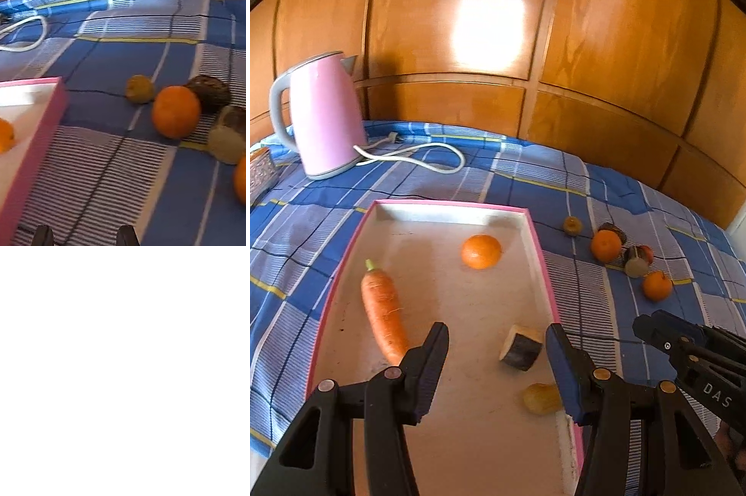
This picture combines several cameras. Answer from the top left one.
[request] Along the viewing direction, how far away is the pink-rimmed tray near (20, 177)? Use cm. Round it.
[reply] about 19 centimetres
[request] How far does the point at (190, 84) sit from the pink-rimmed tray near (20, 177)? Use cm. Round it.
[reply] about 16 centimetres
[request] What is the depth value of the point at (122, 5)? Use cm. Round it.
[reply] about 46 centimetres
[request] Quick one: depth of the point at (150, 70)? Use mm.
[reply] about 303 millimetres
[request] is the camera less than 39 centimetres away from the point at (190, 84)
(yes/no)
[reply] yes
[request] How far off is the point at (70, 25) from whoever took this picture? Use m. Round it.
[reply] about 0.41 metres
